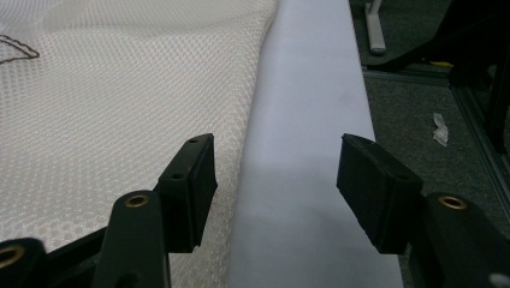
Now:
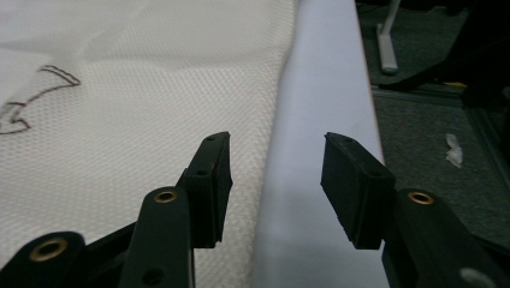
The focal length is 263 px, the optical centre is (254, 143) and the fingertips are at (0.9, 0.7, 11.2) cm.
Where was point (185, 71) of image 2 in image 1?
[157, 39]
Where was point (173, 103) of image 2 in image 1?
[144, 74]
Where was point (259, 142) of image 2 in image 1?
[238, 111]
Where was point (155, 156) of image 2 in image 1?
[123, 132]
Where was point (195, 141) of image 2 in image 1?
[168, 114]
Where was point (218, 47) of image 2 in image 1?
[194, 13]
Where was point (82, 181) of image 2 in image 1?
[38, 162]
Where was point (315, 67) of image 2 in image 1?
[300, 34]
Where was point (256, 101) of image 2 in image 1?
[235, 68]
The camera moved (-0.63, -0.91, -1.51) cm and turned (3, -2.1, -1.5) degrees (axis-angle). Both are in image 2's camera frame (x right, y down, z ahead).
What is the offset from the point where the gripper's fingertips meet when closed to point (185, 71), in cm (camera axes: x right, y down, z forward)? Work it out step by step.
In image 1: (157, 39)
Lens distortion: small
With the camera's turn undone = (157, 39) rotated by (-3, 2.1, 1.5) degrees = (172, 54)
Shift in y = 54 − 71 = -17 px
Pixels from centre = 54 − 143 = -89 px
Depth = (focal length × move down − pixels from centre × move ahead) / shift = (263 × (-0.91) − (-89) × (-1.51)) / (-17) = (-239.33 − 134.39) / (-17) = -373.72 / (-17) = 22.0 cm
Right of the camera = (x − centre x) × depth / focal length = (185 − 254) × 22.0 / 263 = -5.8 cm
Down from the camera = (y − centre y) × depth / focal length = (71 − 143) × 22.0 / 263 = -6.0 cm
Offset = (right, down, depth) − fingertips = (-5.8, -6.0, 22.0) − (0.9, 0.7, 11.2) = (-6.7, -6.7, 10.8) cm
If I closed now, would that point be between the fingertips? no
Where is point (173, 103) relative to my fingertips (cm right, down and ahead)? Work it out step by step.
In image 1: (144, 74)
Lens distortion: small
With the camera's turn undone = (144, 74) rotated by (-3, 2.1, 1.5) degrees = (158, 87)
Shift in y = 87 − 103 = -16 px
Pixels from centre = 87 − 143 = -56 px
Depth = (focal length × move down − pixels from centre × move ahead) / shift = (263 × (-0.91) − (-56) × (-1.51)) / (-16) = (-239.33 − 84.56) / (-16) = -323.89 / (-16) = 20.2 cm
Right of the camera = (x − centre x) × depth / focal length = (173 − 254) × 20.2 / 263 = -6.2 cm
Down from the camera = (y − centre y) × depth / focal length = (103 − 143) × 20.2 / 263 = -3.1 cm
Offset = (right, down, depth) − fingertips = (-6.2, -3.1, 20.2) − (0.9, 0.7, 11.2) = (-7.1, -3.8, 9.0) cm
If I closed now, would that point be between the fingertips? no
